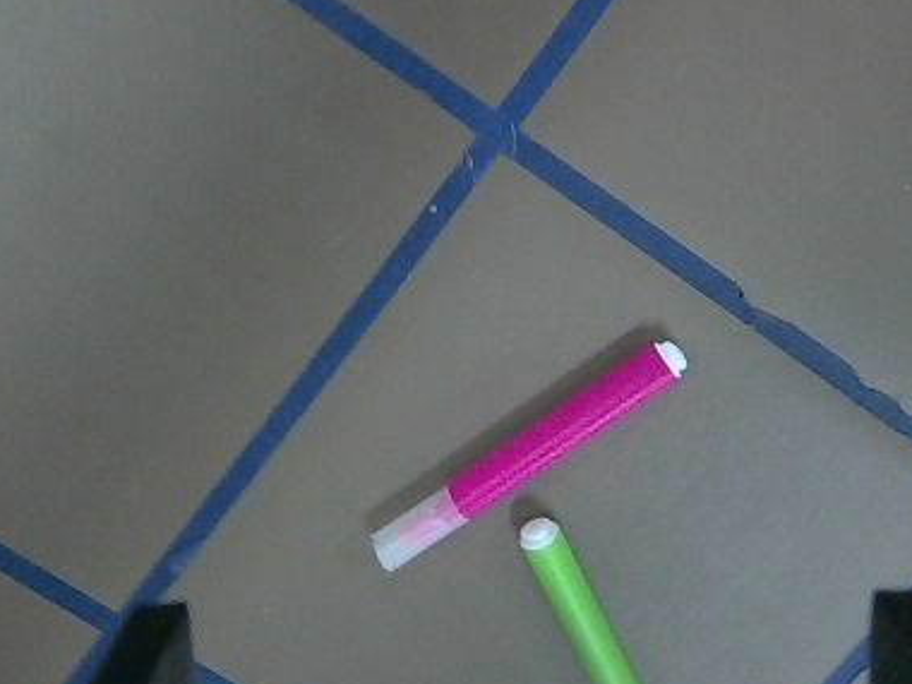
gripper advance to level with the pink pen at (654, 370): 22.0 cm
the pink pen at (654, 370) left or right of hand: right
